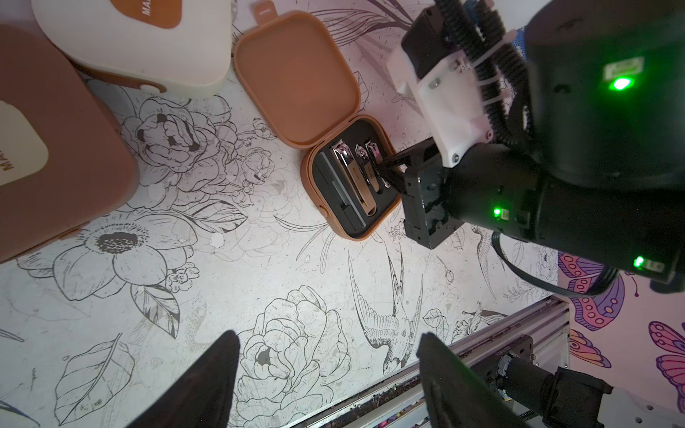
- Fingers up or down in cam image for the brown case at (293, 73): up
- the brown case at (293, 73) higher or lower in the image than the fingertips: higher
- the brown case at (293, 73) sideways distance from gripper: left: 3.6 centimetres
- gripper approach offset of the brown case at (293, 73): 20.7 centimetres
